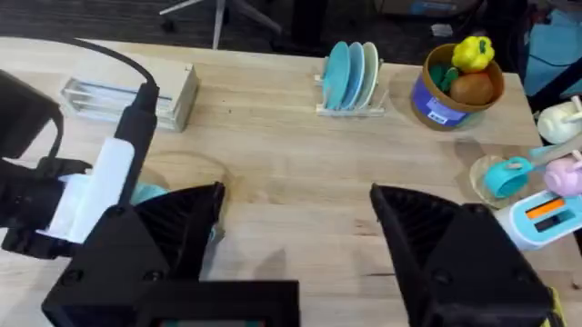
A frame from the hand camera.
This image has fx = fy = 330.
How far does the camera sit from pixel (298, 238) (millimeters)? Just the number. 517
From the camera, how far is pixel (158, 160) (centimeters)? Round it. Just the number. 55
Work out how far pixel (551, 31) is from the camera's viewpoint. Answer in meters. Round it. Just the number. 1.58
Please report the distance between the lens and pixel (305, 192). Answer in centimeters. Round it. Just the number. 55
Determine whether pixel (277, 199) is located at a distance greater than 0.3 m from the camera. Yes.
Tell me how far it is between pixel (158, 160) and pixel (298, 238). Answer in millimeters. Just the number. 263
